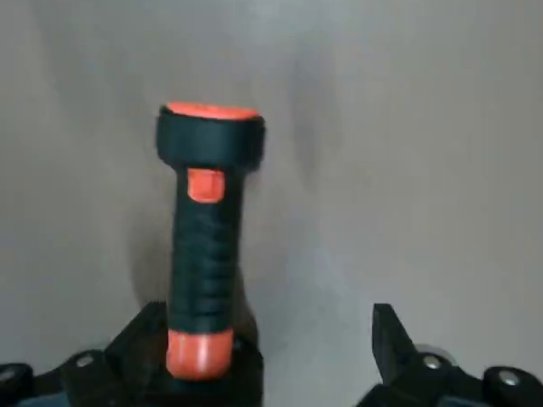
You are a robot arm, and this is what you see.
<question>How much lateral travel brings the tool tip in line with the scanner at <207, 243>?
1. 2.9 centimetres to the right 2. 2.9 centimetres to the left</question>
<answer>2. 2.9 centimetres to the left</answer>
<question>Is the scanner at <207, 243> higher or lower than the gripper's aim point in the wrist camera, and by what distance?
1. 2.9 centimetres up 2. 2.9 centimetres down</question>
<answer>1. 2.9 centimetres up</answer>
